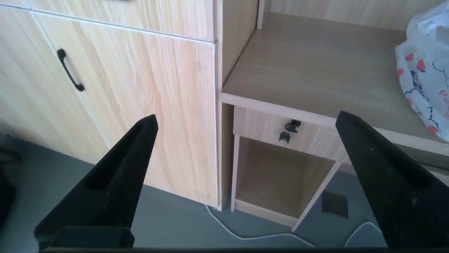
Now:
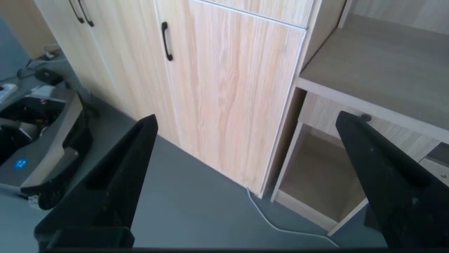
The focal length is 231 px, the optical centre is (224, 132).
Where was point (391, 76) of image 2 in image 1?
[313, 75]
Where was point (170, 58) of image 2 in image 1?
[81, 88]
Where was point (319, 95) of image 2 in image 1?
[246, 107]
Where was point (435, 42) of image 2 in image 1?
[346, 33]
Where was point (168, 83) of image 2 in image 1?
[88, 114]
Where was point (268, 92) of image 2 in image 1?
[195, 111]
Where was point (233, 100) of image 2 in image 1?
[163, 123]
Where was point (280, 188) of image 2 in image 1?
[236, 198]
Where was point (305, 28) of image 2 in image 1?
[213, 41]
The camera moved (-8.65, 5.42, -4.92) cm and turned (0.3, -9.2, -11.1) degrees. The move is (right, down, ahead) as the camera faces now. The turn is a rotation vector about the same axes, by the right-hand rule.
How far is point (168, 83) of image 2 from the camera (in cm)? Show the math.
In image 1: (88, 114)
Lens distortion: small
With the camera's turn undone = (88, 114) rotated by (-0.3, 9.2, 11.1) degrees = (139, 96)
Shift in x = 139 − 168 = -29 px
Pixels from centre = 139 − 224 = -85 px
Depth = (focal length × move right − pixels from centre × move ahead) / shift = (231 × (-8.65) − (-85) × (-4.92)) / (-29) = (-1998.15 − 418.2) / (-29) = -2416.35 / (-29) = 83.3 cm
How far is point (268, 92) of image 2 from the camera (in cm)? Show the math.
In image 1: (195, 111)
Lens distortion: small
With the camera's turn undone = (195, 111) rotated by (-0.3, 9.2, 11.1) degrees = (236, 111)
Shift in x = 236 − 268 = -32 px
Pixels from centre = 236 − 224 = 12 px
Depth = (focal length × move right − pixels from centre × move ahead) / shift = (231 × (-8.65) − 12 × (-4.92)) / (-32) = (-1998.15 − (-59.04)) / (-32) = -1939.11 / (-32) = 60.6 cm
